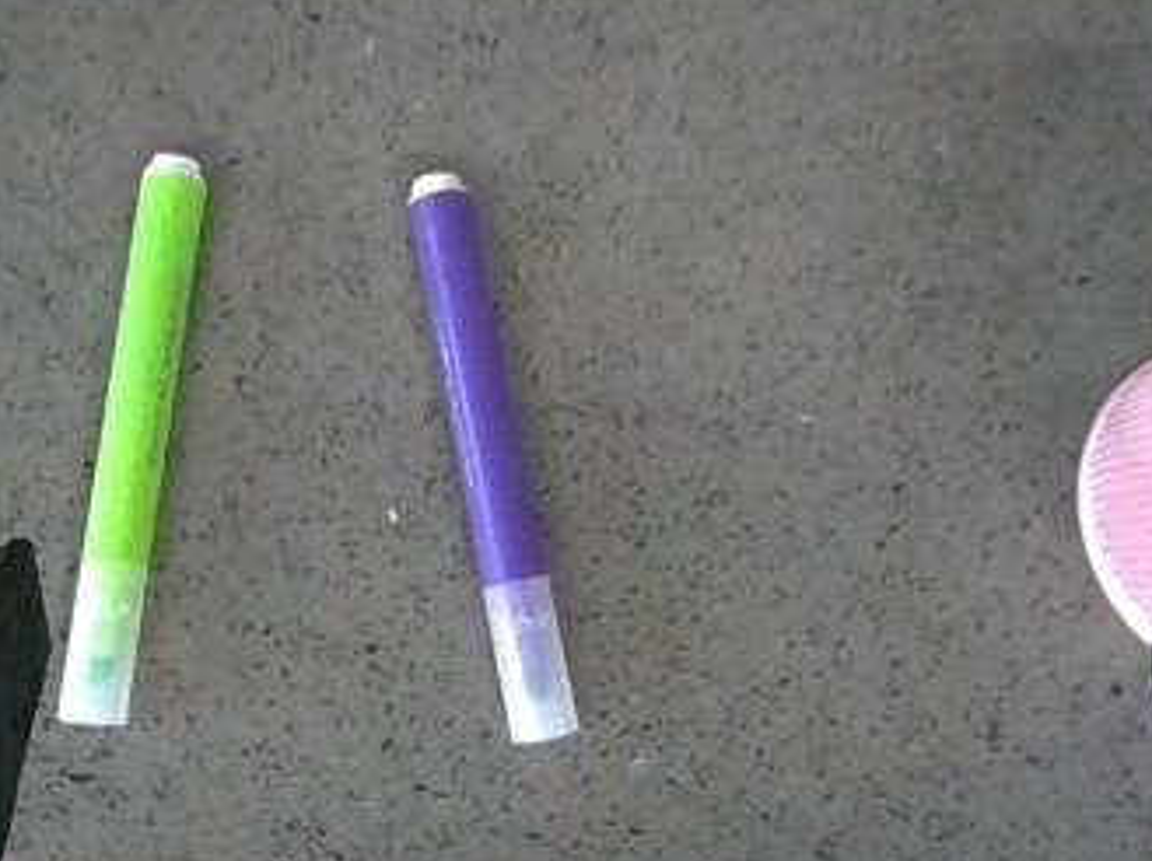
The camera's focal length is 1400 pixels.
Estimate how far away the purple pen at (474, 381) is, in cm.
31.8
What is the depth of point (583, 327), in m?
0.333
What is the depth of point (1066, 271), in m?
0.336
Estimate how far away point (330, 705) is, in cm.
31.2
